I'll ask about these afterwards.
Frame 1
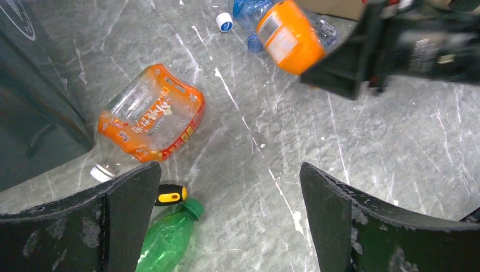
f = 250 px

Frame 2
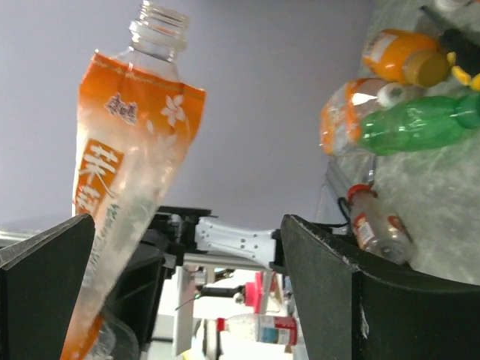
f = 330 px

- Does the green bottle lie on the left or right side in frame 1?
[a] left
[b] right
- a
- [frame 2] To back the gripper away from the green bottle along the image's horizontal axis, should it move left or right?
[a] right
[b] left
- b
